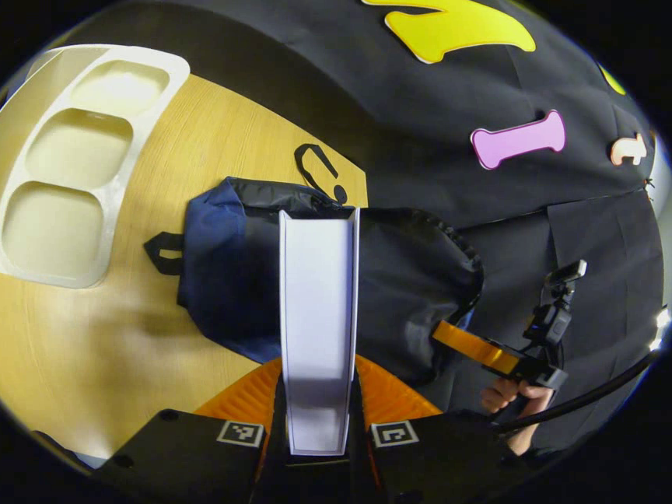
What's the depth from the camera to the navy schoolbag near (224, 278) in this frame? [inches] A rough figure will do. Approximately 13 inches.
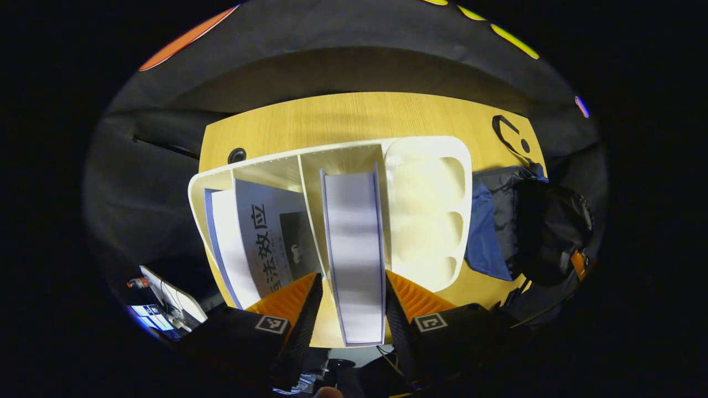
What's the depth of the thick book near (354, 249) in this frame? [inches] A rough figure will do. Approximately 5 inches.
